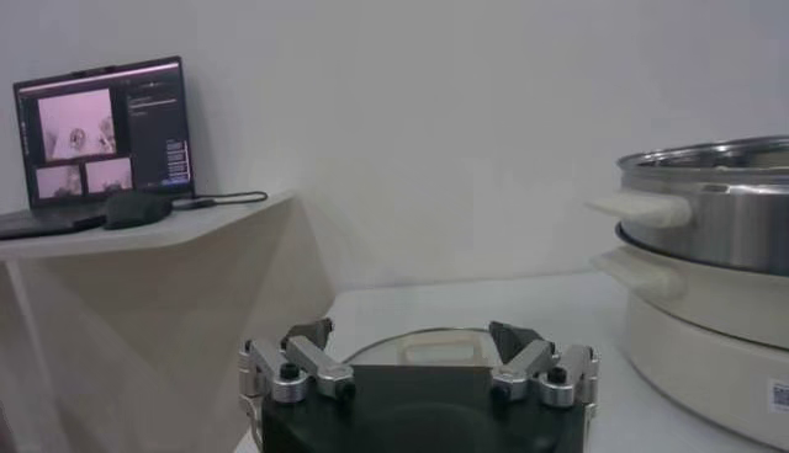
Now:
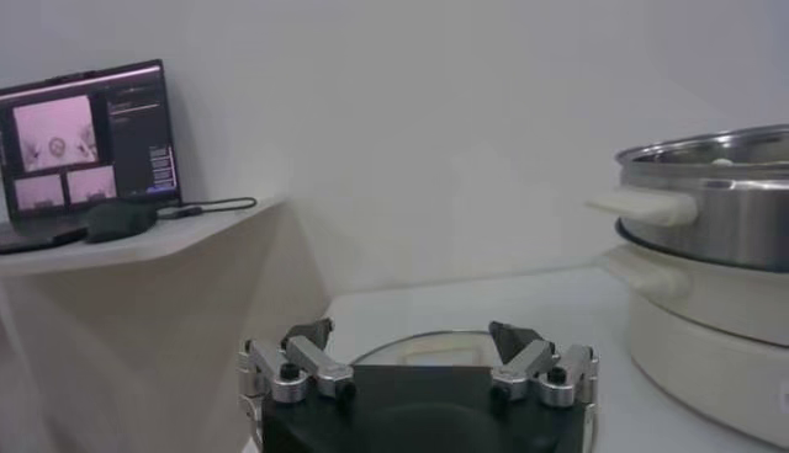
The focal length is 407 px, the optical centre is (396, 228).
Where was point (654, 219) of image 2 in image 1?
[649, 220]
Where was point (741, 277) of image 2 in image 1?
[734, 279]
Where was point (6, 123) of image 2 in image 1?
[29, 114]
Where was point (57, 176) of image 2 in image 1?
[76, 166]
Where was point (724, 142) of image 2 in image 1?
[724, 151]
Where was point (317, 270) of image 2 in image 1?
[324, 265]
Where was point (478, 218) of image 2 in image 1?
[484, 219]
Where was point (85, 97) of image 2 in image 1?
[106, 91]
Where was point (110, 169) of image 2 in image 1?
[127, 161]
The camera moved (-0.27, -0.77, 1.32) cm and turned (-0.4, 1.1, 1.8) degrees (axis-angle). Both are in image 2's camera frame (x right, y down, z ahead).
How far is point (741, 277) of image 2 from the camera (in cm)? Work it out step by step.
Same point in image 1: (734, 279)
Lens distortion: small
Without the rotation = (734, 279) rotated by (0.4, -1.1, -1.8) degrees = (722, 265)
Parallax in x = 722 - 741 = -19 px
Pixels from centre = 722 - 396 = 326 px
Depth = (focal length * move right - pixels from centre * move ahead) / parallax = (407 * (-0.27) - 326 * 1.32) / (-19) = (-109.89 - 430.32) / (-19) = -540.21 / (-19) = 28.4 cm
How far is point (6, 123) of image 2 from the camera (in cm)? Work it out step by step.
Same point in image 1: (29, 114)
Lens distortion: small
Without the rotation = (29, 114) rotated by (0.4, -1.1, -1.8) degrees = (10, 121)
Parallax in x = 10 - 6 = 4 px, too small to triangulate
Estimated depth: about 74.5 cm
